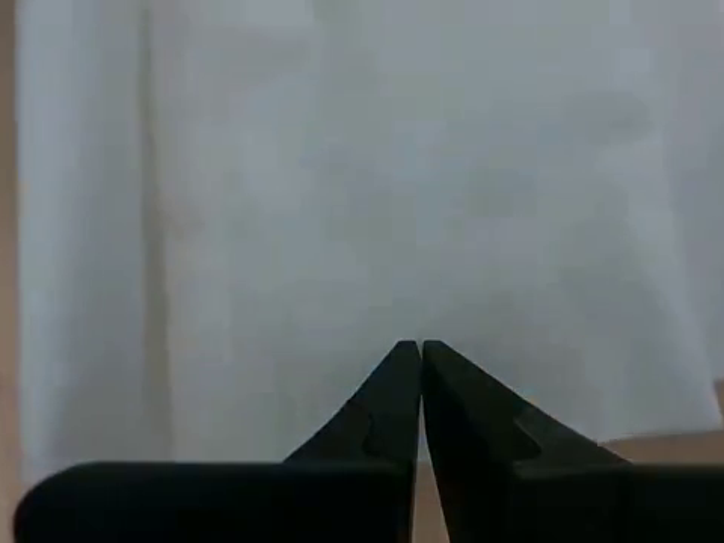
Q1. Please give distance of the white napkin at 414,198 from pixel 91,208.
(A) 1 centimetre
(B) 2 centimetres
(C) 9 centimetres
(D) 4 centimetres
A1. (C)

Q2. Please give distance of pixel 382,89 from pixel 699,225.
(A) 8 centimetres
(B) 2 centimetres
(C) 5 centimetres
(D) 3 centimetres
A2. (A)

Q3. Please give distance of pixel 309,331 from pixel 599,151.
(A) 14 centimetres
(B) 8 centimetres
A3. (B)

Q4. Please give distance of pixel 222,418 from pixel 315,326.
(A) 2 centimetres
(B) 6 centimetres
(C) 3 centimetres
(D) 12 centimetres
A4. (C)

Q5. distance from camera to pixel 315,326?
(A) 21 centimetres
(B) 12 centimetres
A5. (B)

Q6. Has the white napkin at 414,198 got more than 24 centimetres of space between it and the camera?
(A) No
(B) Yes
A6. (A)

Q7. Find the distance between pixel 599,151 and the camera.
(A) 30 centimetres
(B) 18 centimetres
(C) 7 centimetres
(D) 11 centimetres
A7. (D)

